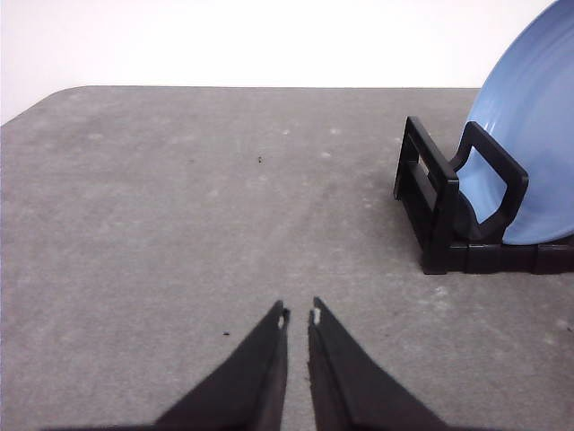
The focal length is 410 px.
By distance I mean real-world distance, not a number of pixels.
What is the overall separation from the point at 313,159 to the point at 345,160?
1.47 inches

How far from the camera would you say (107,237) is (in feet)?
1.120

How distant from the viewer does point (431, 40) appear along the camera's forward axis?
671 mm

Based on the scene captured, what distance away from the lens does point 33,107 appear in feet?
2.017

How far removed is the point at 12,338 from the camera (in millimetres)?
254

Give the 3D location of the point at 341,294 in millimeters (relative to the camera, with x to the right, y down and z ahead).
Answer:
(30, 56, 288)

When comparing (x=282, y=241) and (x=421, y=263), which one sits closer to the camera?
(x=421, y=263)

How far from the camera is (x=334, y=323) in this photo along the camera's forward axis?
0.109m

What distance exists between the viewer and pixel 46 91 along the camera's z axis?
711 millimetres

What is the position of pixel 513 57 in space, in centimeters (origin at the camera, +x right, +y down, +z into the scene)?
(19.2, -14.1, 36.7)

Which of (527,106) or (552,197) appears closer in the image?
(552,197)

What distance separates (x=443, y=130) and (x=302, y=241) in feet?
1.034

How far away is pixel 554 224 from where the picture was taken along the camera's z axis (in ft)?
0.916

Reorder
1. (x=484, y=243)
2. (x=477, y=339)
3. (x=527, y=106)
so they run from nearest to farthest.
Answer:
(x=477, y=339)
(x=484, y=243)
(x=527, y=106)

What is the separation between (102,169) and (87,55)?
348 millimetres

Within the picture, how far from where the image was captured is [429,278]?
304 mm

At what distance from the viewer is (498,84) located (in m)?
0.379

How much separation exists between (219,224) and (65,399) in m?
0.174

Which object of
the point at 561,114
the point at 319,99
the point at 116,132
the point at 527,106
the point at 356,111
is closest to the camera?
the point at 561,114

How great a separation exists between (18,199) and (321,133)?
345 millimetres

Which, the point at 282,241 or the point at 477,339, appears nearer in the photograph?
the point at 477,339

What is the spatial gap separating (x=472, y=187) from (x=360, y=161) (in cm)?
14.0

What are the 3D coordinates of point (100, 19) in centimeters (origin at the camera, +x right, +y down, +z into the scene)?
(-31.5, -31.1, 65.1)
